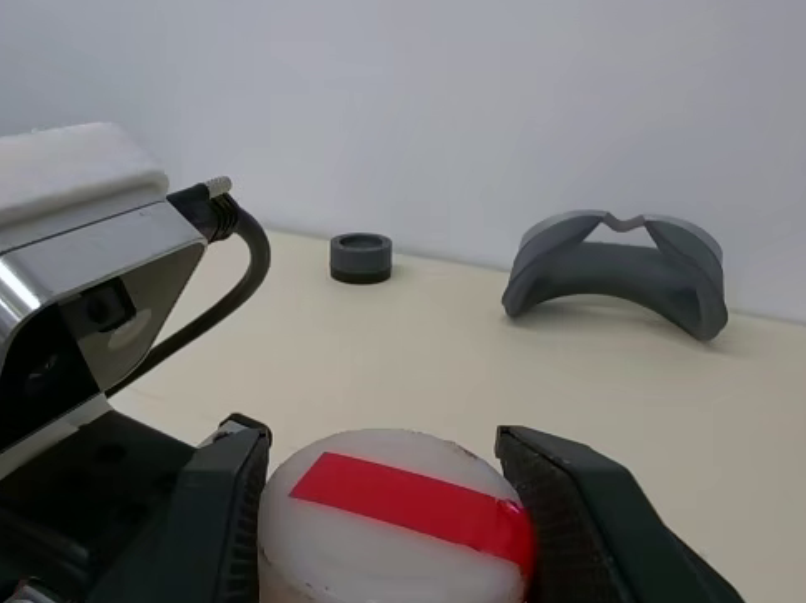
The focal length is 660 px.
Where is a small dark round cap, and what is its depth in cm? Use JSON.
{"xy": [359, 254], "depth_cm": 62.8}
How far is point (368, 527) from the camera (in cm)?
8.4
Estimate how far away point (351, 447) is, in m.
0.098
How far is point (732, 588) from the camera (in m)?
0.064
